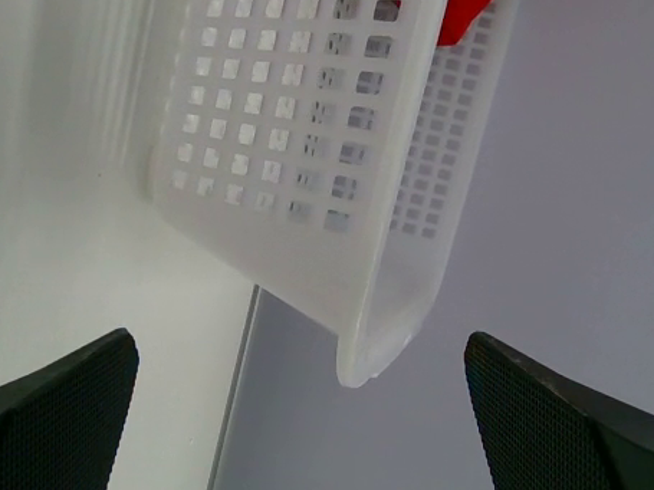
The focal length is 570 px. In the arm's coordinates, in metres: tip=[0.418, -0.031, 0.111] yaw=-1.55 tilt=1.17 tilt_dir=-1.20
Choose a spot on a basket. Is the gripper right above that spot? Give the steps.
Basket: pixel (315, 155)
Spot straight below the gripper: (33, 260)
Offset right in the image ~ 0.046 m
Offset up in the image ~ 0.034 m
Image right, in the arm's axes = (cos(yaw), sin(yaw)) = (cos(-1.55), sin(-1.55)) = (0.021, -1.000)
Image up, in the arm's axes = (-sin(yaw), cos(yaw)) = (1.000, 0.021)
Move = offset right * image right + offset up * image up = 0.046 * (0.021, -1.000) + 0.034 * (1.000, 0.021) = (0.035, -0.045) m
Target = tip + move = (0.418, -0.031) + (0.035, -0.045) = (0.453, -0.076) m
Length of the move = sqrt(0.035**2 + (-0.045)**2) = 0.057 m
Lined up (within 0.02 m)? 0.057 >= 0.02, so no
